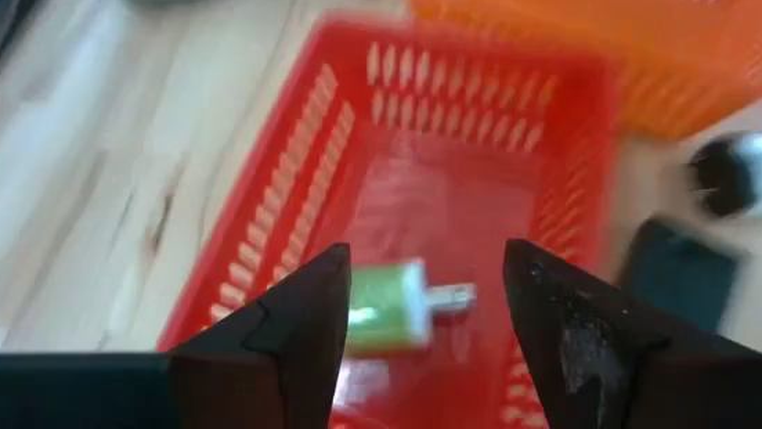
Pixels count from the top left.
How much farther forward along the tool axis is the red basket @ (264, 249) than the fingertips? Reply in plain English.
Around 0.047 m to go.
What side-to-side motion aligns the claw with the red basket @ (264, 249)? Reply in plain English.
0.056 m to the left.
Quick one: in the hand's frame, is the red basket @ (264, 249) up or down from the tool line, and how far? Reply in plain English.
It's 0.022 m down in the gripper's frame.
